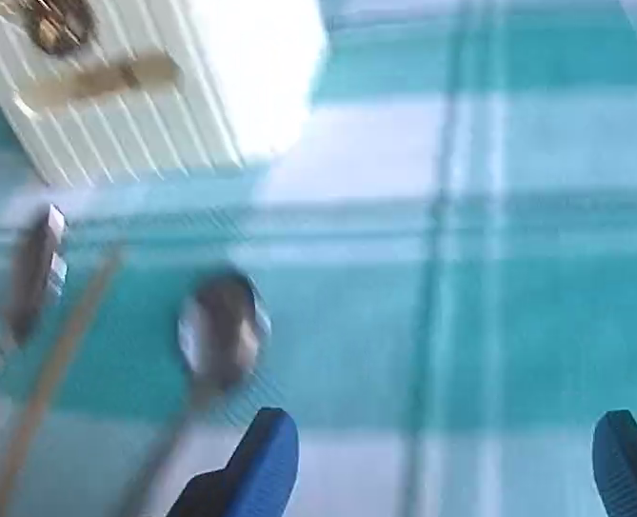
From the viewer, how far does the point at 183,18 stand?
21.3cm

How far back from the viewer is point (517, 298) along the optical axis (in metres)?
0.184

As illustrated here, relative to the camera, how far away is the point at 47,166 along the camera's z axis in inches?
11.47

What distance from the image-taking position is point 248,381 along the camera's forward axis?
0.191 m

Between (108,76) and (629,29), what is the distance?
273 millimetres

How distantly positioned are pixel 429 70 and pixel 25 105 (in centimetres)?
20.8

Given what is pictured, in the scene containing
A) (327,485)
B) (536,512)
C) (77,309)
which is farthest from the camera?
(77,309)

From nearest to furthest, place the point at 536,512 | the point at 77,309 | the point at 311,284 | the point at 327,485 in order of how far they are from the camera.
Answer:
the point at 536,512 < the point at 327,485 < the point at 311,284 < the point at 77,309

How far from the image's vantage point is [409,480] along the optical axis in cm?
15.4

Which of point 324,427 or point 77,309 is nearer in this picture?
point 324,427

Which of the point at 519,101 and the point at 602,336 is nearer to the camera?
the point at 602,336

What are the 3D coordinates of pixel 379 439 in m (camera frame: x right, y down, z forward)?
(0.017, 0.053, 0.165)

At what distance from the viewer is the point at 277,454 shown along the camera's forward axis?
103 mm

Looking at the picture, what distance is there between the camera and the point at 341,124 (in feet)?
0.896

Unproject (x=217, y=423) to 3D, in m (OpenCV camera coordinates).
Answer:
(-0.034, 0.052, 0.184)

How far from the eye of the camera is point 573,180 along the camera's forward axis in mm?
213

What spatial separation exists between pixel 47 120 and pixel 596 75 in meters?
0.273

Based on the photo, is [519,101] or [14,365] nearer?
[14,365]

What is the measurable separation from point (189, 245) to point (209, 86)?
0.066 meters

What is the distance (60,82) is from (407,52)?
0.596 ft

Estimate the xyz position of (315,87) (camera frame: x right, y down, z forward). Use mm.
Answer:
(-4, -90, 303)

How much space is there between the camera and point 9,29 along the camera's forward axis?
0.226m

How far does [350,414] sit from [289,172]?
0.122 m
